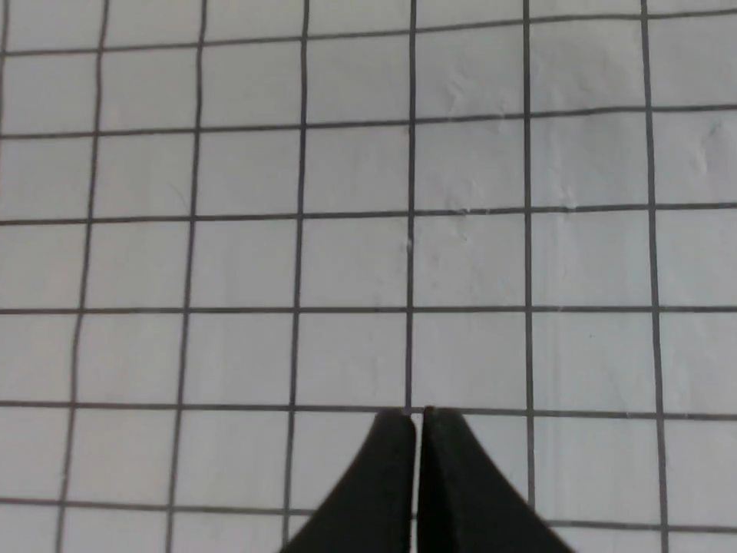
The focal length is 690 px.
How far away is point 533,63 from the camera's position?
0.292 m

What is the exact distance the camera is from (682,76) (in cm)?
27.9

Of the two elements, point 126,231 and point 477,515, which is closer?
point 477,515

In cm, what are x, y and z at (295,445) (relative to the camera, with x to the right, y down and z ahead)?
(-2.9, 6.8, 28.2)

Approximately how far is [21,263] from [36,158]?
4.9cm

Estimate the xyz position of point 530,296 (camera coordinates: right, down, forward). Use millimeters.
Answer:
(65, 8, 275)

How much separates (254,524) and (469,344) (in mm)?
112

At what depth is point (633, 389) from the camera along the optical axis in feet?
0.858

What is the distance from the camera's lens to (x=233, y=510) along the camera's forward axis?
28.3 centimetres

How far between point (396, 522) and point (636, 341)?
0.213m

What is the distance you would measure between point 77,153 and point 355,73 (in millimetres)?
131

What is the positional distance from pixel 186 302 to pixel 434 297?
10.7cm

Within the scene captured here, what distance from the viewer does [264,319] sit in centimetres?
29.4

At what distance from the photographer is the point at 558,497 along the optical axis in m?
0.260

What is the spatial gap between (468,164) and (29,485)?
0.229 meters

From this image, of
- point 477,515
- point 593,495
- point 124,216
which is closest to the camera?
point 477,515

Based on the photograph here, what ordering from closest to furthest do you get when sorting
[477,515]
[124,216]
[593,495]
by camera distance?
1. [477,515]
2. [593,495]
3. [124,216]

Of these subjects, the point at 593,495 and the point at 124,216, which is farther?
the point at 124,216

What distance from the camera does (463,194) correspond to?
11.33 inches

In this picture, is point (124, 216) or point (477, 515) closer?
point (477, 515)

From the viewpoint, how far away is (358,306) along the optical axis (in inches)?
11.32

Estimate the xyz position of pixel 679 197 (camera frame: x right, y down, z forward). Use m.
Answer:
(0.123, -0.032, 0.271)

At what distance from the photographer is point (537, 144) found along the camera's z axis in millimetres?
285
